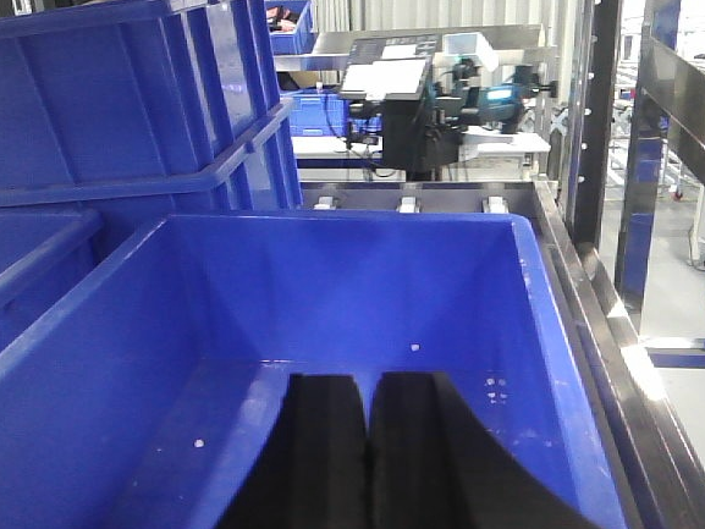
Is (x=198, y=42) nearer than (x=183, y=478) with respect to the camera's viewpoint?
No

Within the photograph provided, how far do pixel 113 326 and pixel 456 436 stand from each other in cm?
43.2

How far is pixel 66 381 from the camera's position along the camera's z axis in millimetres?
419

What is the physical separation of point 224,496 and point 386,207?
586 mm

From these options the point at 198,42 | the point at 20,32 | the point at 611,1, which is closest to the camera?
the point at 20,32

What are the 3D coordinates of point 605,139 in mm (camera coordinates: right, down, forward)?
(353, -174, 840)

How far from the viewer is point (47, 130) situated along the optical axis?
0.581 m

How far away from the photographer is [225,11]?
64.6cm

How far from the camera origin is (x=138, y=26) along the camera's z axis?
1.725ft

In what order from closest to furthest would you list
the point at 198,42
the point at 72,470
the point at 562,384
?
the point at 562,384 < the point at 72,470 < the point at 198,42

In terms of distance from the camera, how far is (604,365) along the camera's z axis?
590 millimetres

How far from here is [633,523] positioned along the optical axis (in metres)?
0.446

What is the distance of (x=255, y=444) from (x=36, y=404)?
0.635 feet

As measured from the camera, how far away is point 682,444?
512mm

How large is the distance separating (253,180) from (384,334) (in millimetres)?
247

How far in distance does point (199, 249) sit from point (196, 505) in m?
0.228

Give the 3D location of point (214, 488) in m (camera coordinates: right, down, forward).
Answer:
(-0.109, 0.178, 0.492)

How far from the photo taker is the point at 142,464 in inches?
20.24

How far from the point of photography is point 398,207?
3.182 ft

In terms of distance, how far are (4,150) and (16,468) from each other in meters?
0.351

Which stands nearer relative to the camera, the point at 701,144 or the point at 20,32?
the point at 20,32

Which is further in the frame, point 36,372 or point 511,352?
point 511,352

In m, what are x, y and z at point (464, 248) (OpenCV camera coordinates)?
(0.102, -0.015, 0.547)
